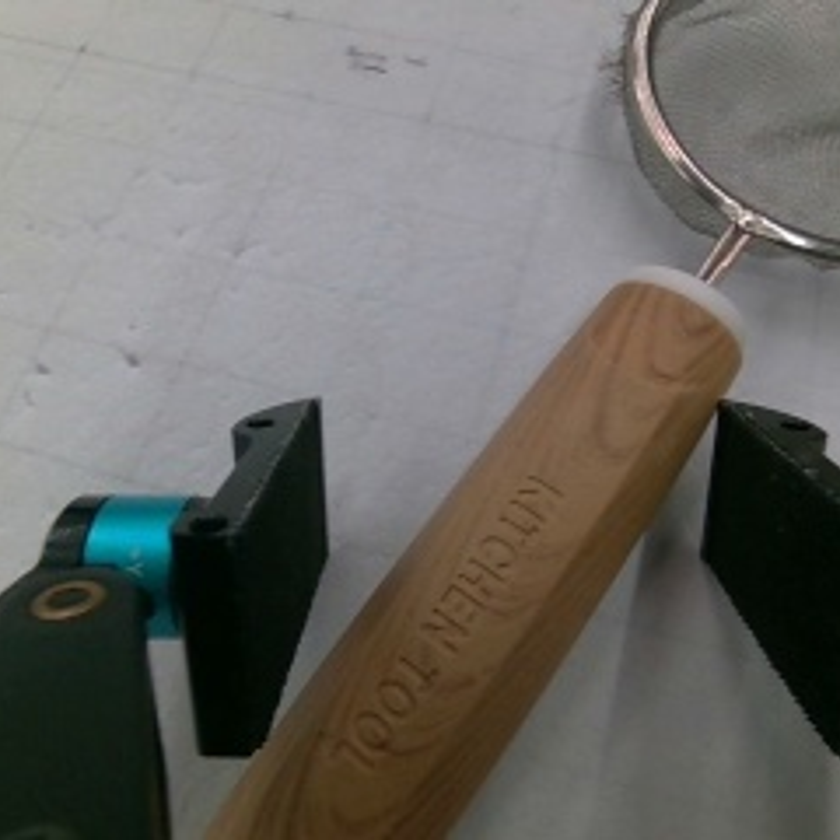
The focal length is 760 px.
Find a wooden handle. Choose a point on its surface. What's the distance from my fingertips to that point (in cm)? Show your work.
Where the fingertips would meet: pixel (509, 470), depth ≈ 11.4 cm
Wooden handle: pixel (369, 768), depth ≈ 8.2 cm
Ahead = object depth - fingertip depth = 8.2 - 11.4 = -3.2 cm
Right of the fingertips ≈ -1.8 cm
Down from the fingertips ≈ 3.0 cm
Total distance = √(ahead² + right² + down²) = √((-3.2)² + (-1.8)² + 3.0²) = 4.7 cm
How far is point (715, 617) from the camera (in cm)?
10.5
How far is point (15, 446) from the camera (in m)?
0.116
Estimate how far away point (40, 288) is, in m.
0.128
